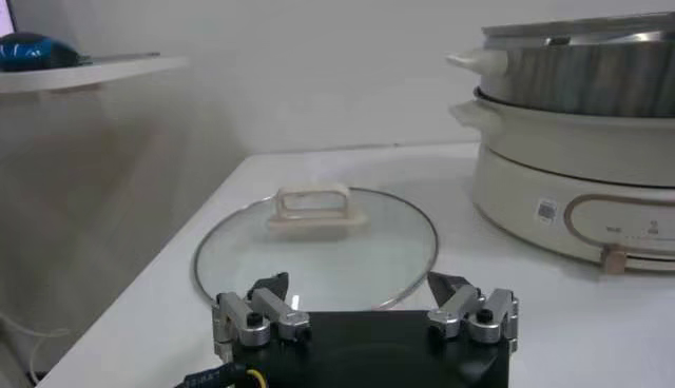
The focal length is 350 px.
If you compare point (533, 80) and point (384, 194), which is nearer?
point (533, 80)

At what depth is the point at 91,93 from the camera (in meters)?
0.716

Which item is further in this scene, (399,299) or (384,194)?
(384,194)

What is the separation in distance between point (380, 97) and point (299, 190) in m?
0.384

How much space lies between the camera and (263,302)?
17.7 centimetres

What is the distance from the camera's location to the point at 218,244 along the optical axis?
426 mm

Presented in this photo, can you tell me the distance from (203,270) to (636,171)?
41.3 centimetres

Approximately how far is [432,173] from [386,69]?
240mm

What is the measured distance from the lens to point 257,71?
68.7cm

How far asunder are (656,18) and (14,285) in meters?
1.323

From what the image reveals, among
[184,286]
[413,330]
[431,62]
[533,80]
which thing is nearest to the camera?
[413,330]

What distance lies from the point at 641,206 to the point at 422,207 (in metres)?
0.233

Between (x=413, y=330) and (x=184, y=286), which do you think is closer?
(x=413, y=330)

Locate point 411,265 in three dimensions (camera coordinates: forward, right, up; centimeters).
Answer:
(36.0, 7.7, -6.8)

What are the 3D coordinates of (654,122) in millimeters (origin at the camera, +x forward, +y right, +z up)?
(256, 235, 57)

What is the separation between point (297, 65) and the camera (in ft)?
2.233

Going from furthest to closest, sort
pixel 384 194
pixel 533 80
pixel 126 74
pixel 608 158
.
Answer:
1. pixel 384 194
2. pixel 126 74
3. pixel 533 80
4. pixel 608 158

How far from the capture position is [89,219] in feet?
2.733

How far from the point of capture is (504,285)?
323mm

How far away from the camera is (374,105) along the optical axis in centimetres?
70.5

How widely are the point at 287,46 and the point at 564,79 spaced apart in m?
0.514

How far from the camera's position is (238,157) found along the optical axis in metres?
0.762

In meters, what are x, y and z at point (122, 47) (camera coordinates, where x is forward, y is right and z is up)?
(0.680, -0.424, 0.299)
